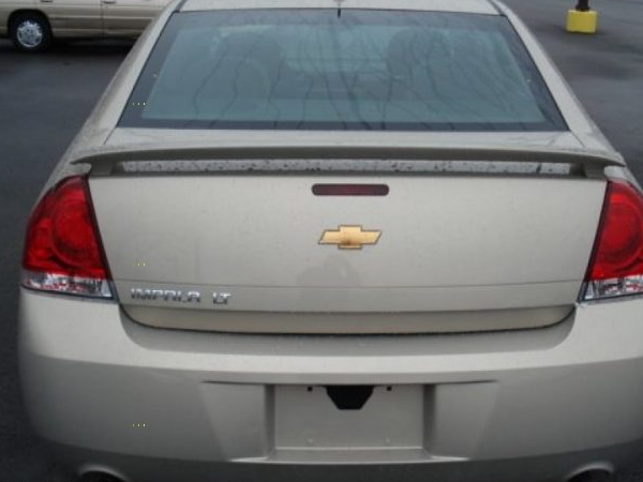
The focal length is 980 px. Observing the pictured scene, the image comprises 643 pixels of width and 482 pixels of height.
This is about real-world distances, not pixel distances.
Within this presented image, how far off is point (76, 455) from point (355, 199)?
103 cm

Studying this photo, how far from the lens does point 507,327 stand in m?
2.64

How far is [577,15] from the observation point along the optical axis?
2240 centimetres

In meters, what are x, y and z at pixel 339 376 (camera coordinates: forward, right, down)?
(2.53, 0.05, 0.35)

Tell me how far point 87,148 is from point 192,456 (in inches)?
37.0

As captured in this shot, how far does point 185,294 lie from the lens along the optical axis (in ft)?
8.48

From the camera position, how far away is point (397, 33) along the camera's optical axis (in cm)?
357

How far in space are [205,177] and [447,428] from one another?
0.91 m

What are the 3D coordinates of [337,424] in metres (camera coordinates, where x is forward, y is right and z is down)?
(2.57, 0.04, 0.48)

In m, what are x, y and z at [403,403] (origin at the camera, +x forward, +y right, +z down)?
(2.56, 0.21, 0.42)

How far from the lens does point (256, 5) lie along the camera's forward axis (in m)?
3.74

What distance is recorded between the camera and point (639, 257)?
8.95 feet

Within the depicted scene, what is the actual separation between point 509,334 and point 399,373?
0.34 metres

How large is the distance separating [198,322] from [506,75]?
1.49 meters

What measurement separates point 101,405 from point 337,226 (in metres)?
0.78

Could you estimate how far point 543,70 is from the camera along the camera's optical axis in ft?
11.3

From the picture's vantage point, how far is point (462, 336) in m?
2.61

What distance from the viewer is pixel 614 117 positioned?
1126cm
